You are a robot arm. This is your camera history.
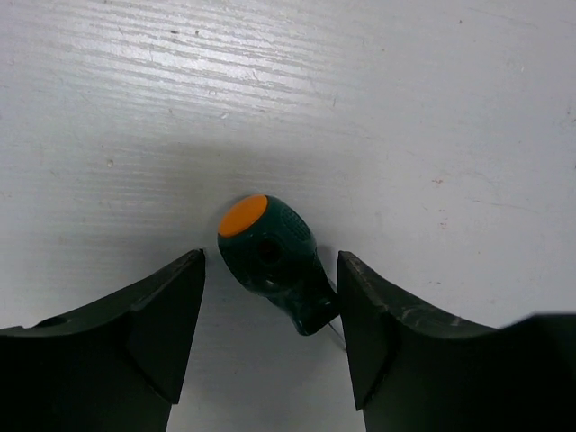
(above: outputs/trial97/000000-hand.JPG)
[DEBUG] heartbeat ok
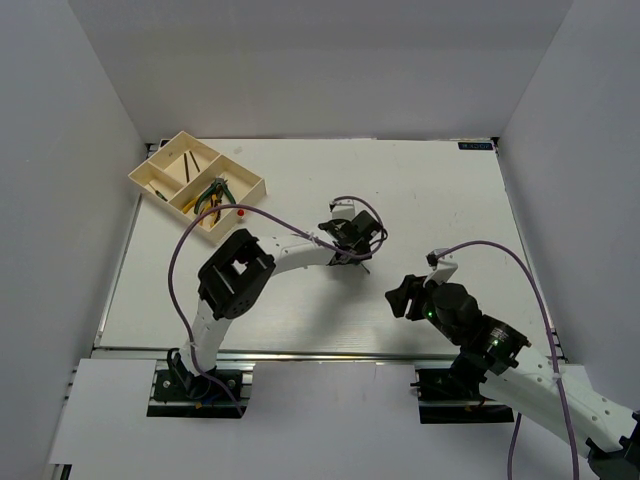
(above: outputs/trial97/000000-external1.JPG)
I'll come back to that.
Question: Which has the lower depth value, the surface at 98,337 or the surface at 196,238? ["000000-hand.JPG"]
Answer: The surface at 98,337

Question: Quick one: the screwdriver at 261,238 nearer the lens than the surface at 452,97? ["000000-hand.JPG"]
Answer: Yep

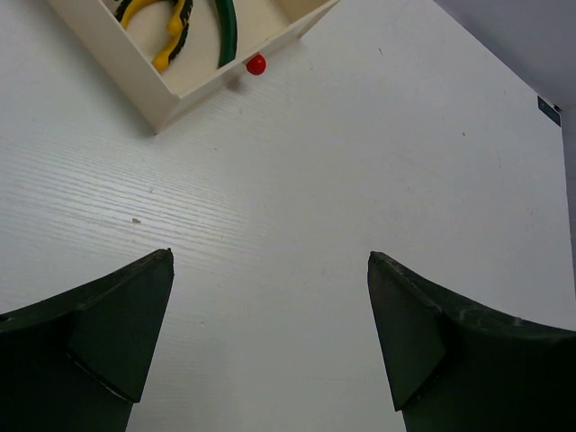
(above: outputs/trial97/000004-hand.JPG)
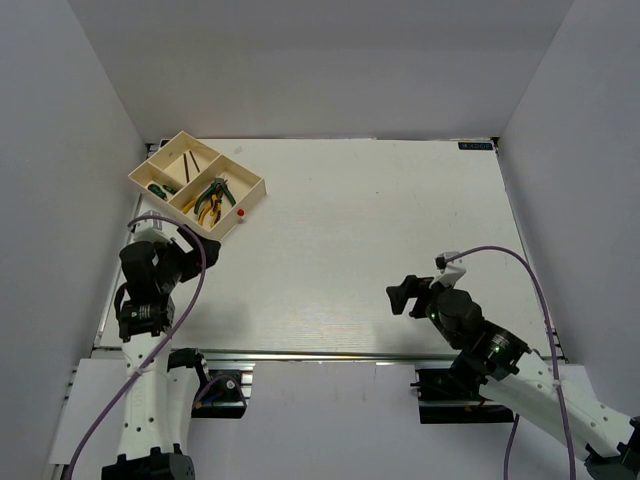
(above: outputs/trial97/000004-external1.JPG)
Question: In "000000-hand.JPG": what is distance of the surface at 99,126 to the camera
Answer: 13.2 cm

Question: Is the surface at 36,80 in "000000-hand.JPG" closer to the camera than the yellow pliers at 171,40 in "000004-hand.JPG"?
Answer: Yep

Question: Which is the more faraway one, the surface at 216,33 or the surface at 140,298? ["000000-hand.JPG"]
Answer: The surface at 216,33

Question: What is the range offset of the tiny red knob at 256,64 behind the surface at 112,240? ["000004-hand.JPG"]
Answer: 5.0 cm

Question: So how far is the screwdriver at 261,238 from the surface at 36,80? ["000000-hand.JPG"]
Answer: 9.8 cm

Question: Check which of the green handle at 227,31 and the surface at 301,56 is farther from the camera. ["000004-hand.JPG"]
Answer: The surface at 301,56

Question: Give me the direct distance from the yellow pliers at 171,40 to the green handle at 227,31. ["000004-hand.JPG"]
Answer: 6.1 cm

